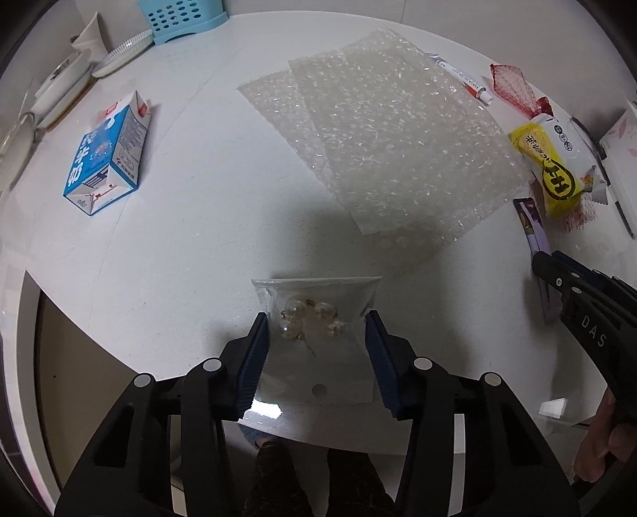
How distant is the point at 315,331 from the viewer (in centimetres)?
12.2

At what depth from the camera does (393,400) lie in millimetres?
69

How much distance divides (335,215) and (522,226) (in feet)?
0.505

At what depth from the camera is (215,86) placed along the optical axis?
18.4 centimetres

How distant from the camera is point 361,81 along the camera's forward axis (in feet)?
0.593

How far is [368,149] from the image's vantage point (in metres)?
0.156

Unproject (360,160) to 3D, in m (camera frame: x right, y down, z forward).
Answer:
(0.029, -0.069, 0.153)

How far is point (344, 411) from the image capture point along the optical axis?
114 millimetres

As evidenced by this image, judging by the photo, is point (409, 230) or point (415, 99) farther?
point (415, 99)

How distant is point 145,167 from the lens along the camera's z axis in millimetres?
157

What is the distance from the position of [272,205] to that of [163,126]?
0.153 m

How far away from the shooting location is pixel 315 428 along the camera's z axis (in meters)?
0.111

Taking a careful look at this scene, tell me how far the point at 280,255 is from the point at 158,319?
88mm

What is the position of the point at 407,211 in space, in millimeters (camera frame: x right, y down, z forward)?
(57, -32, 143)

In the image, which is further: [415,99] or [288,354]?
[415,99]

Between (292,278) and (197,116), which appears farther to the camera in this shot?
(197,116)

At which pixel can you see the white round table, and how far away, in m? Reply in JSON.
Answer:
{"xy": [178, 247], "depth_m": 0.138}

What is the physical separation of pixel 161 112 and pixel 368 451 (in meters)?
0.330

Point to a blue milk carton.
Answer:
(107, 154)
